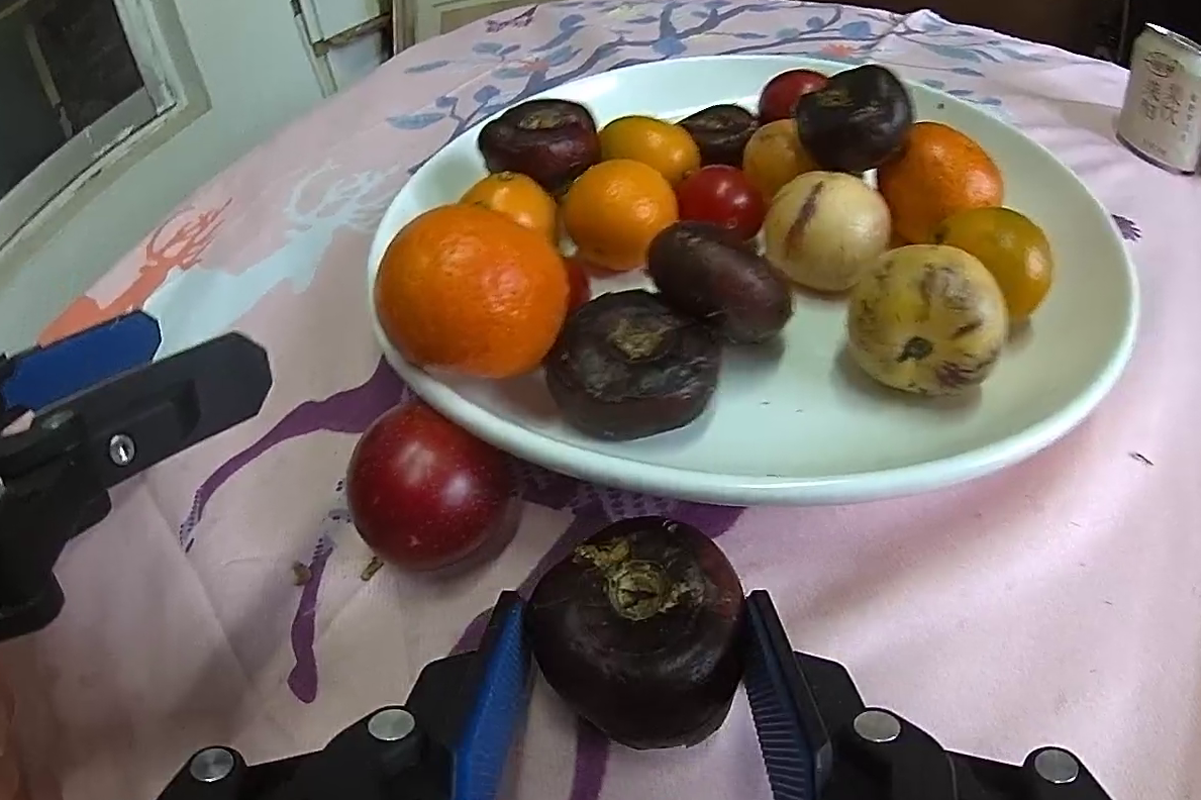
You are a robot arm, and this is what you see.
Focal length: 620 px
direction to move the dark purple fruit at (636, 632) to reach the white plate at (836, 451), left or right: right
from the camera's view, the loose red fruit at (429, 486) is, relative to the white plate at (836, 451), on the left.
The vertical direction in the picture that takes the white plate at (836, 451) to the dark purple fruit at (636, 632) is down.
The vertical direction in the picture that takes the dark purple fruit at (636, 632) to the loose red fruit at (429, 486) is up.
